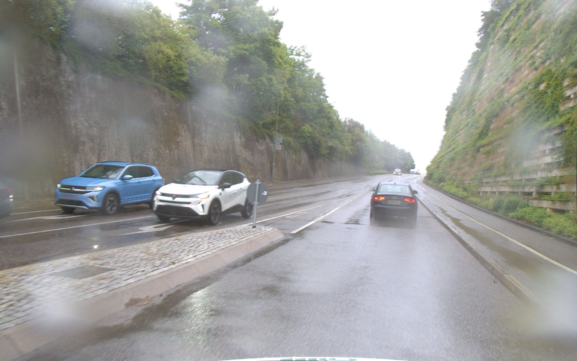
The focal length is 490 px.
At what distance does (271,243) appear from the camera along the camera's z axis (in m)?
10.8

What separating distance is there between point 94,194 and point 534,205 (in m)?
15.3

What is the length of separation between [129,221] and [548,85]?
825 inches

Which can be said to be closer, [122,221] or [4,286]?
[4,286]

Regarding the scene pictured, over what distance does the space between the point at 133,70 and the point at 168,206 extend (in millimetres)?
11843

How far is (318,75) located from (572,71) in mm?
39391

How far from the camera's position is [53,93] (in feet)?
59.1

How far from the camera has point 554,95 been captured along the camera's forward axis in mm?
22199

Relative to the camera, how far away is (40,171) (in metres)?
16.9

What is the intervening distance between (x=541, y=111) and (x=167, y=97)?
61.9ft

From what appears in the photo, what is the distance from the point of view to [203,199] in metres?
13.7

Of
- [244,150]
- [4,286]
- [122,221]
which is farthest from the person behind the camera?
[244,150]

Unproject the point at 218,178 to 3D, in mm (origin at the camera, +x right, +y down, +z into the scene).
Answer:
(-2609, 25, 16934)

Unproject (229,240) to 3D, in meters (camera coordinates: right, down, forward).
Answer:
(-1.29, 1.20, 9.78)

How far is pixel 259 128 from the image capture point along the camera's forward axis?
3897 centimetres

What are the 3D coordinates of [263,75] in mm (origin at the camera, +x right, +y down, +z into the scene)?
(-2216, -7120, 35742)

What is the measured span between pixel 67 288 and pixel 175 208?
8.30 metres

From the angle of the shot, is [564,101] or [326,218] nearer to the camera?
[326,218]

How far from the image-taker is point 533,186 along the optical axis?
21183 mm

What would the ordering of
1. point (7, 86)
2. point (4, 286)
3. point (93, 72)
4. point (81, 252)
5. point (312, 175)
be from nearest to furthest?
point (4, 286) < point (81, 252) < point (7, 86) < point (93, 72) < point (312, 175)

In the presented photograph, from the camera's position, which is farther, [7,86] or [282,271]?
[7,86]

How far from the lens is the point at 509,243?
38.8 ft

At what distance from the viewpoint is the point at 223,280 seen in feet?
23.8
